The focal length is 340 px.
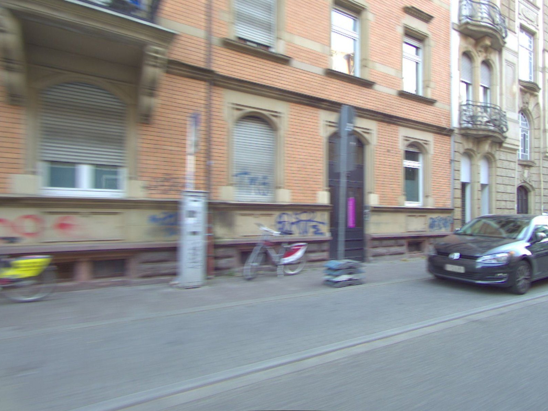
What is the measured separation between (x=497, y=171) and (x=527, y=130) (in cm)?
377

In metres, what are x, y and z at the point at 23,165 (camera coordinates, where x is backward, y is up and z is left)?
(-5.63, 0.61, 4.03)

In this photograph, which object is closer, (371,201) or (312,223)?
(312,223)

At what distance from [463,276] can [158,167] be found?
616 cm

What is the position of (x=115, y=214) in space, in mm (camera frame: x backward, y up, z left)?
(-6253, -161, 2856)

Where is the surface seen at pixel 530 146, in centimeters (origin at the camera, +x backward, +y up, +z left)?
(-1480, 259, -1162)

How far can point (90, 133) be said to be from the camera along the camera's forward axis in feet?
20.7

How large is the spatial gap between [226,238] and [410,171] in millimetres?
7061

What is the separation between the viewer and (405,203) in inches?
425

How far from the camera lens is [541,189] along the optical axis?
14.9 meters

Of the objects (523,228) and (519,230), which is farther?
(519,230)

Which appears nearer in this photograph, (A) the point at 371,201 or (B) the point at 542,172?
(A) the point at 371,201

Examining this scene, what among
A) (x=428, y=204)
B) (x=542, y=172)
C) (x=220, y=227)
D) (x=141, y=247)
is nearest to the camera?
(x=141, y=247)

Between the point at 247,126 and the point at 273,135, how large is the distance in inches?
26.4

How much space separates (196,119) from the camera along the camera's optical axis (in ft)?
21.0

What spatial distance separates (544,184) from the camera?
15133 millimetres

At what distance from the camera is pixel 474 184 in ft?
40.4

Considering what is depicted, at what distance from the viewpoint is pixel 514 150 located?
14476 mm

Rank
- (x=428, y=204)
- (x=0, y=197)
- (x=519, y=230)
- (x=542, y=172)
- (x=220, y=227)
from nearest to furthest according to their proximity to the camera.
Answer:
(x=0, y=197) → (x=220, y=227) → (x=519, y=230) → (x=428, y=204) → (x=542, y=172)

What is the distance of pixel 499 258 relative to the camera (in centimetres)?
602

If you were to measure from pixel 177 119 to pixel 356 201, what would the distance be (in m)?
5.56

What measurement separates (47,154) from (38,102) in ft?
2.77

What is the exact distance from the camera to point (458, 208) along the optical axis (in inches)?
463
